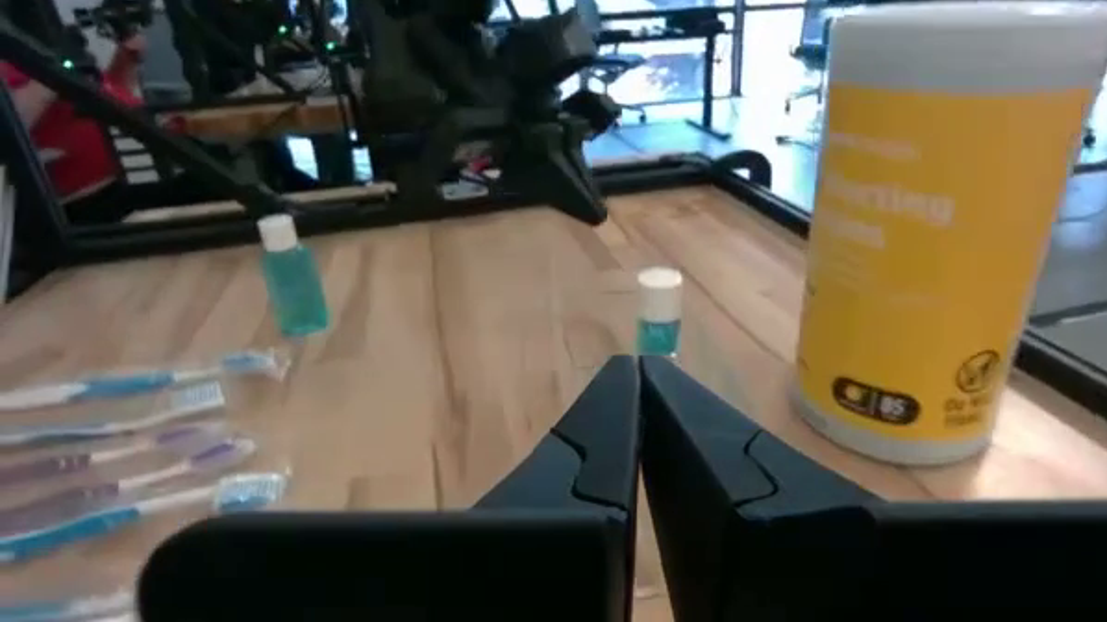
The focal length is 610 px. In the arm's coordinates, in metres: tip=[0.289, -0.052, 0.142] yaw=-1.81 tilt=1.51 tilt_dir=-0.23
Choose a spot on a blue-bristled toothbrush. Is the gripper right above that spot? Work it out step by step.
Blue-bristled toothbrush: at (245, 491)
Where the gripper would land: below the image
Offset right in the image ≈ -0.198 m
Offset up in the image ≈ 0.142 m
Image right, in the arm's axes = (cos(yaw), sin(yaw)) = (cos(-1.81), sin(-1.81)) = (-0.237, -0.972)
Image up, in the arm's axes = (-sin(yaw), cos(yaw)) = (0.972, -0.237)
Move = offset right * image right + offset up * image up = -0.198 * (-0.237, -0.972) + 0.142 * (0.972, -0.237) = (0.185, 0.159) m
Target = tip + move = (0.289, -0.052) + (0.185, 0.159) = (0.474, 0.107) m
Distance to move = sqrt(0.185^2 + 0.159^2) = 0.244 m
Lined up (within 0.02 m)? 0.244 >= 0.02, so no
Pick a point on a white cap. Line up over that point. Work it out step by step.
White cap: at (659, 280)
Where the gripper would land: below the image
Offset right in the image ≈ 0.018 m
Offset up in the image ≈ 0.174 m
Image right, in the arm's axes = (cos(yaw), sin(yaw)) = (cos(-1.81), sin(-1.81)) = (-0.237, -0.972)
Image up, in the arm's axes = (-sin(yaw), cos(yaw)) = (0.972, -0.237)
Move = offset right * image right + offset up * image up = 0.018 * (-0.237, -0.972) + 0.174 * (0.972, -0.237) = (0.165, -0.059) m
Target = tip + move = (0.289, -0.052) + (0.165, -0.059) = (0.454, -0.111) m
Distance to move = sqrt(0.165^2 + (-0.059)^2) = 0.175 m
Lined up before moving (within 0.02 m)? 0.175 >= 0.02, so no
